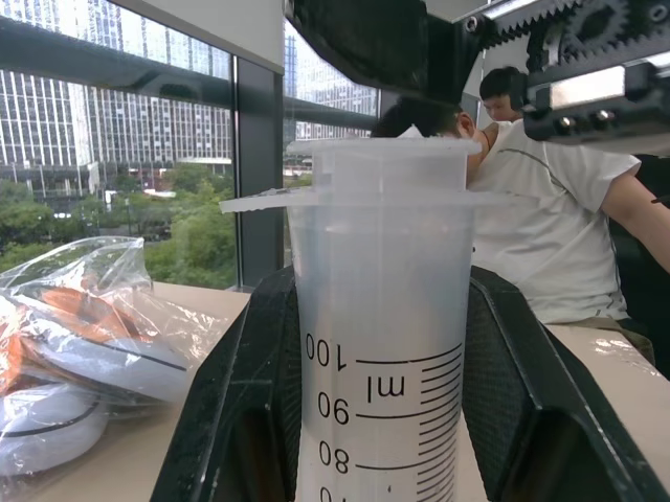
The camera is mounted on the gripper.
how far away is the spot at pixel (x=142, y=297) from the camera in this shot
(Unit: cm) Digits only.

35

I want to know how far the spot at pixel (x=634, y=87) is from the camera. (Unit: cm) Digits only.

10

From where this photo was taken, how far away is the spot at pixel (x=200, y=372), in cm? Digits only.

7

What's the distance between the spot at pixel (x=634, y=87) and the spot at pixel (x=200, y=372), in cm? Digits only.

11

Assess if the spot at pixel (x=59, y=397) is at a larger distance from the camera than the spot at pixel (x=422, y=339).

Yes.

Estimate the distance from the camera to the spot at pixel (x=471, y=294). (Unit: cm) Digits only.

8

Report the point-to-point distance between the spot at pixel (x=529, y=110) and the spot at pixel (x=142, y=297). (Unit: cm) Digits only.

32

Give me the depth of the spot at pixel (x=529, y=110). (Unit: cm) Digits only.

12

